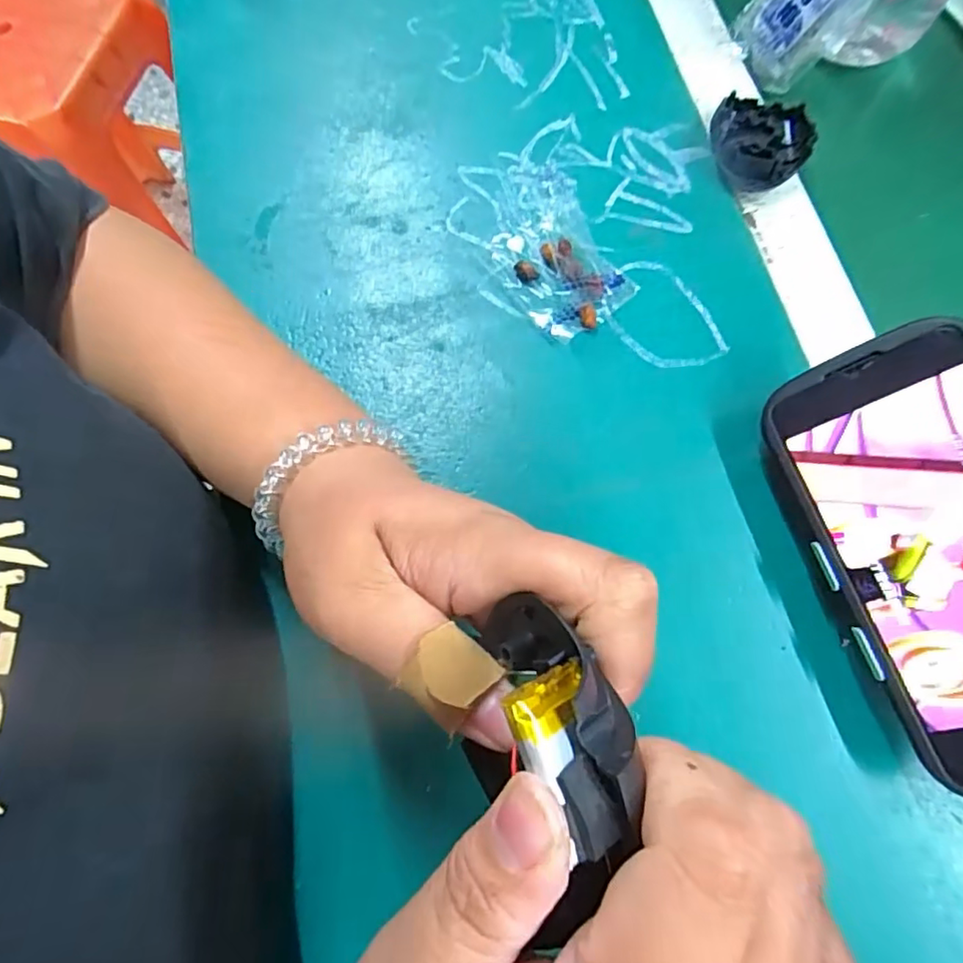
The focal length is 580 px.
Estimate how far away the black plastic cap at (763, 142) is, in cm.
32.6
